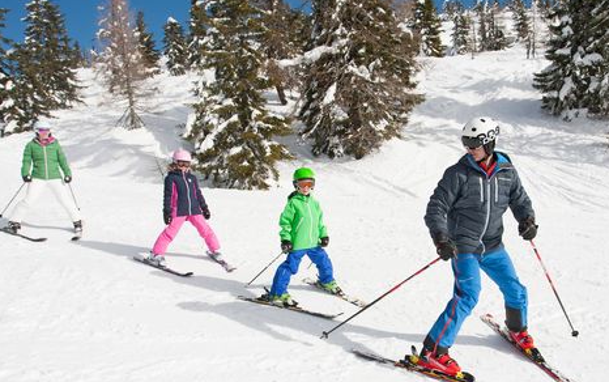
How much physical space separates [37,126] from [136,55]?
20.3 metres

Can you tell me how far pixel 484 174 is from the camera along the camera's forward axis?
400cm

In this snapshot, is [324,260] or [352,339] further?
[324,260]

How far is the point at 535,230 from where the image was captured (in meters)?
4.22

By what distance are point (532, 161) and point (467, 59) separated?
103 ft

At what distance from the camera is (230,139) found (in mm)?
17206

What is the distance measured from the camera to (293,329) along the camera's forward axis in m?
4.86

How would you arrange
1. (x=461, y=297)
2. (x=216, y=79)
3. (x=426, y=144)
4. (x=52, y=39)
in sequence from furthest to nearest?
(x=52, y=39)
(x=426, y=144)
(x=216, y=79)
(x=461, y=297)

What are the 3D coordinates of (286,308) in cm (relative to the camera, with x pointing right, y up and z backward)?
(-24, -151, -541)

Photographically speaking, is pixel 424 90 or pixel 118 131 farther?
pixel 424 90

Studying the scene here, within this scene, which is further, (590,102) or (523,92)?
(523,92)

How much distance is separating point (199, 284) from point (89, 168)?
62.9ft

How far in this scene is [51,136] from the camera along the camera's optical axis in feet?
25.5

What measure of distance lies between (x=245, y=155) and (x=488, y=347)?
13509mm

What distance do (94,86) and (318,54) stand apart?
4505cm

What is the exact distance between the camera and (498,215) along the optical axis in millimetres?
4060

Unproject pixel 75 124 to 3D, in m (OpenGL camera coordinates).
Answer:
(-17.11, 4.92, -29.66)

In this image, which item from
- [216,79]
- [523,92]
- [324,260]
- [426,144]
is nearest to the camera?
[324,260]

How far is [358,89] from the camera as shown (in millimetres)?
18686

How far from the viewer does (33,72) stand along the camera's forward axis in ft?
95.3

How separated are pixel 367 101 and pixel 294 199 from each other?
14.8 metres

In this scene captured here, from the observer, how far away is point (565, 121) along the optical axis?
26259mm

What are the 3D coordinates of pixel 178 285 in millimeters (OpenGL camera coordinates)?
(-1883, -1408, -6078)
